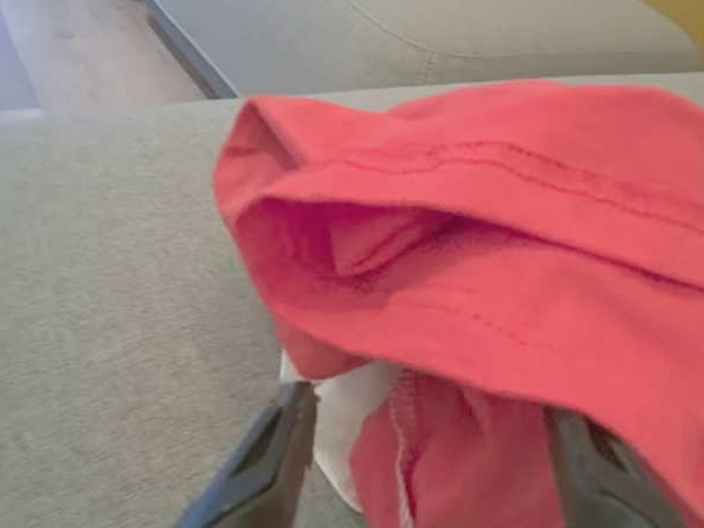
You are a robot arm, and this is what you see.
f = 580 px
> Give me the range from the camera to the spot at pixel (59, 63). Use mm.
about 1333 millimeters
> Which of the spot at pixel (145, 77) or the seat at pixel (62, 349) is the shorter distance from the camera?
the seat at pixel (62, 349)
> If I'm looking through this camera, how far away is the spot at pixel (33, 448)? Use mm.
about 213 millimeters
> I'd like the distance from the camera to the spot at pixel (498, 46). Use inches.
about 26.0 inches
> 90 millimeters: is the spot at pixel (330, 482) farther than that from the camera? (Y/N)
Y
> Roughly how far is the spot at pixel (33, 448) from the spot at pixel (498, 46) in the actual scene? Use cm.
about 61.1 centimeters
